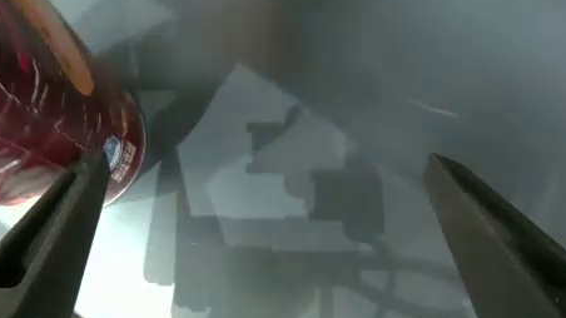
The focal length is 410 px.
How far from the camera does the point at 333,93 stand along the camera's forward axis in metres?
0.231

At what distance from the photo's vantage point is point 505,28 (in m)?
0.258

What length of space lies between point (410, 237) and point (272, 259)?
72mm

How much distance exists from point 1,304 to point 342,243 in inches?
6.46

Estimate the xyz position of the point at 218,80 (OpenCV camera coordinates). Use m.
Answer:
(-0.036, -0.043, 0.223)

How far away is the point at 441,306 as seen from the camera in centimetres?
20.8

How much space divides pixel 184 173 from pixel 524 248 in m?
0.152

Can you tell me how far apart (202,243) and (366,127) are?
0.353 feet

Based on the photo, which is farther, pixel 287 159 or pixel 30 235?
pixel 287 159

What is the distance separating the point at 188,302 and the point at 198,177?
61 millimetres

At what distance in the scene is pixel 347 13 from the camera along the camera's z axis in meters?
0.247

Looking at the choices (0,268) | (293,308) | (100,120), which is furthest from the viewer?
(293,308)

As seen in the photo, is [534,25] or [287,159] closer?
[287,159]

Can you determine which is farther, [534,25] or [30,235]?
[534,25]

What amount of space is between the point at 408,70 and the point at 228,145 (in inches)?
4.41

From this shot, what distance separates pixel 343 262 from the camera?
20.6 centimetres

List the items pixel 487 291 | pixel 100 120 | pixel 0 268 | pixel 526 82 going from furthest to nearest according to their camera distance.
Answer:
pixel 526 82
pixel 100 120
pixel 487 291
pixel 0 268

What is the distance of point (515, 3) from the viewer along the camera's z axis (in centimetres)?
26.2

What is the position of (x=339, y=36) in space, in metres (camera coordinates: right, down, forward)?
(0.032, -0.070, 0.242)

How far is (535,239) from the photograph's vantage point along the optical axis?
91 millimetres

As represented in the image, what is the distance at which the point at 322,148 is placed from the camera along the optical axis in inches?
8.71

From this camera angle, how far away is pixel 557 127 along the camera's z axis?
0.805 feet

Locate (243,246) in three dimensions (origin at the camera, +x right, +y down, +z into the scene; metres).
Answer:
(-0.020, 0.043, 0.199)
